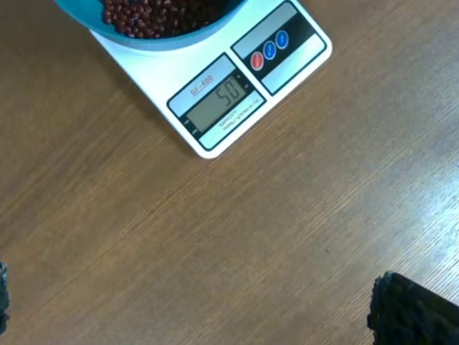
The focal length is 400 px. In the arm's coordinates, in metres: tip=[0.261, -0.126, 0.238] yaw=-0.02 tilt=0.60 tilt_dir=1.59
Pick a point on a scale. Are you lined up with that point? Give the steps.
Scale: at (215, 83)
Where the gripper would land if lowered vertically: (203, 230)
Offset right in the picture ~ 0.011 m
Offset up in the picture ~ 0.124 m
Picture right, in the arm's axes = (cos(yaw), sin(yaw)) = (cos(-0.02), sin(-0.02)) = (1.000, -0.020)
Picture up, in the arm's axes = (-sin(yaw), cos(yaw)) = (0.020, 1.000)
Move = offset right * picture right + offset up * picture up = 0.011 * (1.000, -0.020) + 0.124 * (0.020, 1.000) = (0.013, 0.124) m
New position = tip + move = (0.261, -0.126) + (0.013, 0.124) = (0.274, -0.002) m
Length of the move = sqrt(0.013**2 + 0.124**2) = 0.125 m
Lined up (within 0.02 m)? 0.125 >= 0.02, so no
